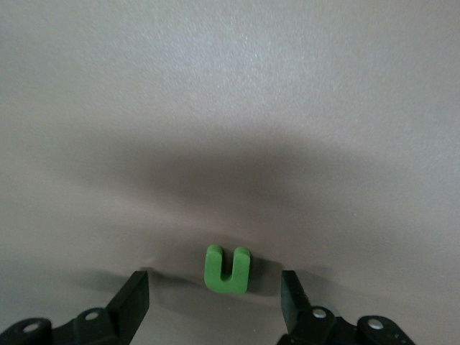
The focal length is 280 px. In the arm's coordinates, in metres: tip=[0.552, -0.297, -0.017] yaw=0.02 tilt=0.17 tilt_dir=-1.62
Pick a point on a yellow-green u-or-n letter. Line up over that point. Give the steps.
Yellow-green u-or-n letter: at (223, 283)
Spot straight below the gripper: (214, 280)
Gap right in the picture ≈ 0.006 m
Gap up in the picture ≈ 0.010 m
Picture right, in the arm's axes = (cos(yaw), sin(yaw)) = (cos(0.02), sin(0.02)) = (1.000, 0.020)
Picture up, in the arm's axes = (-sin(yaw), cos(yaw)) = (-0.020, 1.000)
Move = gap right × picture right + gap up × picture up = 0.006 × (1.000, 0.020) + 0.010 × (-0.020, 1.000) = (0.006, 0.010) m
New position = tip + move = (0.552, -0.297) + (0.006, 0.010) = (0.558, -0.287) m
Length of the move = √(0.006² + 0.010²) = 0.012 m
Lined up before moving (within 0.02 m)? 0.012 < 0.02, so yes
